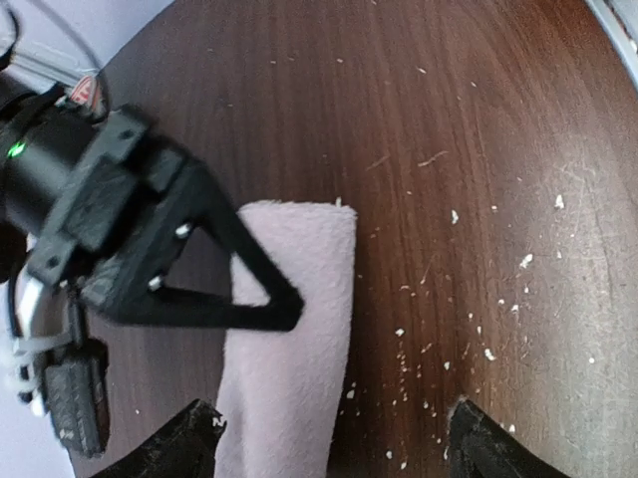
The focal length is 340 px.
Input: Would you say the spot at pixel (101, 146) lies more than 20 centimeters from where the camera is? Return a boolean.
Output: False
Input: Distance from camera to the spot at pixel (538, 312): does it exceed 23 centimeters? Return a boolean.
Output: False
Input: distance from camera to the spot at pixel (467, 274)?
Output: Somewhere near 14.9 centimeters.
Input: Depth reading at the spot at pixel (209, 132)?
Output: Looks like 24.9 centimeters.
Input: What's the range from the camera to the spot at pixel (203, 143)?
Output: 25.0 centimeters from the camera.
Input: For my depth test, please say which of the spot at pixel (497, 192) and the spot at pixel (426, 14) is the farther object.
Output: The spot at pixel (426, 14) is farther.
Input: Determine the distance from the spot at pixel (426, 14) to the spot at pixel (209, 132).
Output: Roughly 18.4 centimeters.
